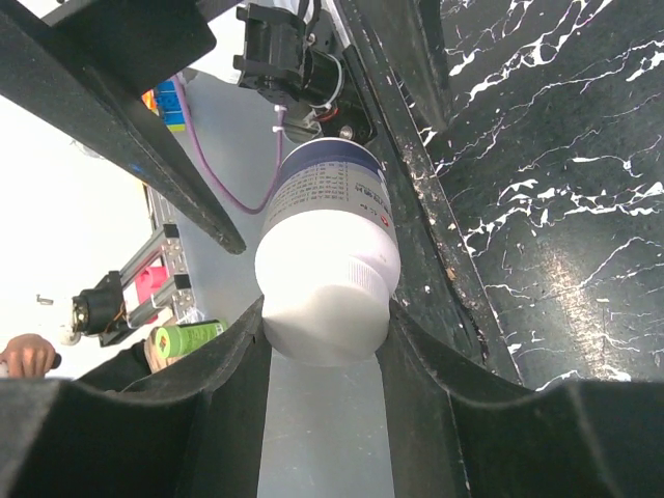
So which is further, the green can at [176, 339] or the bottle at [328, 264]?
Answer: green can
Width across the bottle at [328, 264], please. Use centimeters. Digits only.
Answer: 4.7
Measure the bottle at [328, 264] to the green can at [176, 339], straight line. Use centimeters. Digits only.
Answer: 58.5
